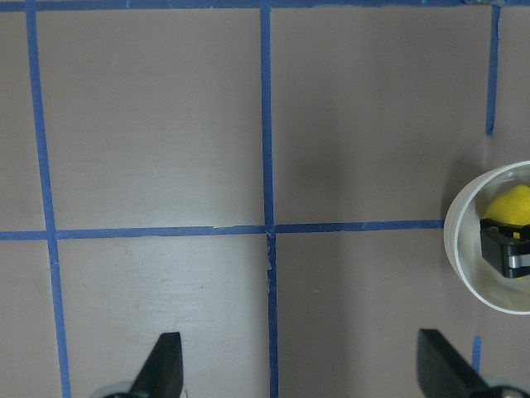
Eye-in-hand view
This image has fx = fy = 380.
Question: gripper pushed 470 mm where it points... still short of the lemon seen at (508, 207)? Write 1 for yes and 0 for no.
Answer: 0

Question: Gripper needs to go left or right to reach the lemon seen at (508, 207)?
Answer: right

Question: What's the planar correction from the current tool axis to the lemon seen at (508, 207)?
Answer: 224 mm right, then 26 mm up

